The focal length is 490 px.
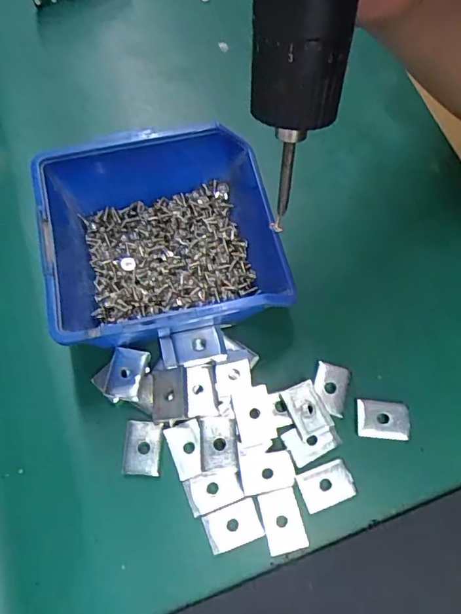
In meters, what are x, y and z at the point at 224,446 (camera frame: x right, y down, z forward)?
(-0.003, 0.074, 0.260)

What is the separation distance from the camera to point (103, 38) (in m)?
0.387

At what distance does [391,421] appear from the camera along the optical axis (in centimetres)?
27.0

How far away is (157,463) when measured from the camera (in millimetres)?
261

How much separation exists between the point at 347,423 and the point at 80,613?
0.533 feet

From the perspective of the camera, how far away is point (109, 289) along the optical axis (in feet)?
0.955

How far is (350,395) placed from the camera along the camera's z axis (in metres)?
0.276

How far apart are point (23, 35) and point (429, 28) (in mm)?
311

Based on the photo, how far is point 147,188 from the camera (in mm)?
299

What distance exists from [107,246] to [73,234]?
21mm

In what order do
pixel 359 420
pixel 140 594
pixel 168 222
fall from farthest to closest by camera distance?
pixel 168 222 → pixel 359 420 → pixel 140 594

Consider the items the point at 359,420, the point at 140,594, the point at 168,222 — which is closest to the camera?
the point at 140,594

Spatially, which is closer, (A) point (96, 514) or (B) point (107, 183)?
(A) point (96, 514)

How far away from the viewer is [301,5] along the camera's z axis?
0.153m

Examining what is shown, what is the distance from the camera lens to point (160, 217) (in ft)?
1.002

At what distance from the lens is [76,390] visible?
0.907ft

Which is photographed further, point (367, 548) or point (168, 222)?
point (168, 222)

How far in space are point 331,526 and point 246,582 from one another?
5.1cm

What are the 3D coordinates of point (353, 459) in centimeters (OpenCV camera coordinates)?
(6.6, 8.2, 26.4)

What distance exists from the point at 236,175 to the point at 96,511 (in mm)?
206

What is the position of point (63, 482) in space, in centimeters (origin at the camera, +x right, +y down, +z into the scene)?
(-8.8, 9.2, 25.8)

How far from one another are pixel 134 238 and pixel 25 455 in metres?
0.138

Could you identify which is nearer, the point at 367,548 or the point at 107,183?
the point at 367,548
